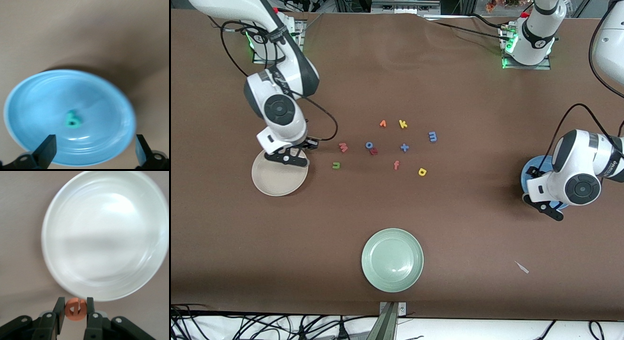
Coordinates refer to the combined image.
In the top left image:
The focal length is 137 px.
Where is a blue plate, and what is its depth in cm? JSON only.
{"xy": [33, 102], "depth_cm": 20.9}
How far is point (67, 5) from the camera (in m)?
0.157
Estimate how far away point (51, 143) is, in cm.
13.8
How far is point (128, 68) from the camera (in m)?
0.193
